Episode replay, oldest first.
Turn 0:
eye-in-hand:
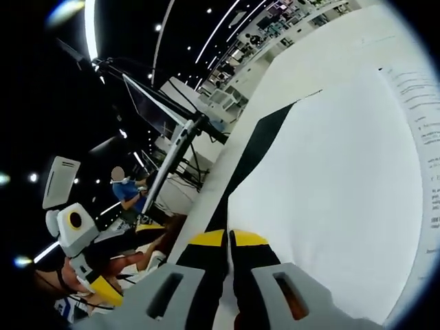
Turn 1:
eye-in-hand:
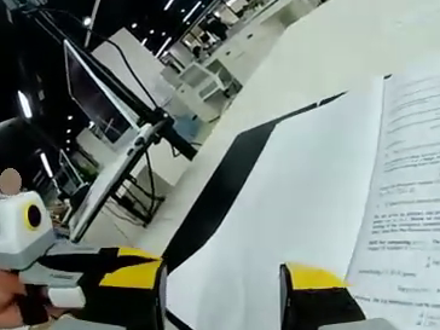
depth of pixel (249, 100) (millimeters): 590
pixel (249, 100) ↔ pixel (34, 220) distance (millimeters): 510
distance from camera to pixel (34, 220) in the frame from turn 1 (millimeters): 195
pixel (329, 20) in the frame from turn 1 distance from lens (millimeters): 563
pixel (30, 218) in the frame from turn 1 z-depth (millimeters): 190
